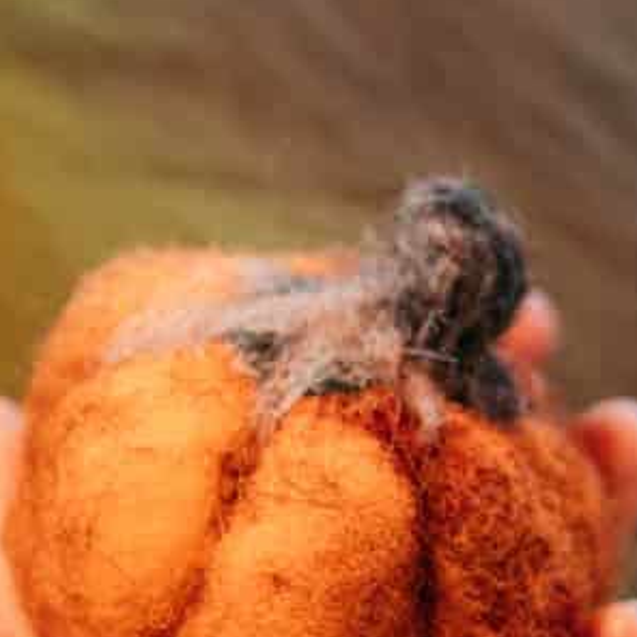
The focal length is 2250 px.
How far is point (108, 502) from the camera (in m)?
0.311
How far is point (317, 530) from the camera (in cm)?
30.3
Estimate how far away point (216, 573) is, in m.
0.305
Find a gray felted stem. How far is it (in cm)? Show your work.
Location: (455, 280)
Opposite edges: (446, 177), (463, 397)
Size in pixels = sqrt((463 - 446)^2 + (397 - 177)^2) = 221 px
Actual size ≈ 3.1 cm
Depth = focal length * actual size / size in pixels = 2250 * 3.1 / 221 = 31.6 cm
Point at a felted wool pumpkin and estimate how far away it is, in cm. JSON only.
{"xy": [310, 517], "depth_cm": 30.3}
